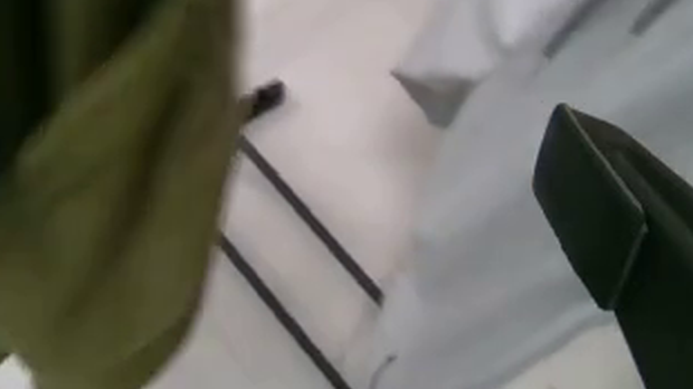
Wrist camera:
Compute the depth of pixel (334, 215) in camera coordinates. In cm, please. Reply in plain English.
Pixel (334, 215) lies at roughly 125.7 centimetres from the camera.
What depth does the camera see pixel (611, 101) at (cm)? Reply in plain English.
Pixel (611, 101) appears at a camera distance of 45.9 centimetres.
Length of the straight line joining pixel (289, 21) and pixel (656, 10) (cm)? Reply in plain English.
A straight line from pixel (289, 21) to pixel (656, 10) would be 104.2 centimetres long.
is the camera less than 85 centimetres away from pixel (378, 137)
no
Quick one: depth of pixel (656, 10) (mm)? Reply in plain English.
Pixel (656, 10) sits 448 millimetres from the camera.
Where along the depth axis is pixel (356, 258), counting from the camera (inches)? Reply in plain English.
Pixel (356, 258) has a depth from the camera of 48.5 inches.
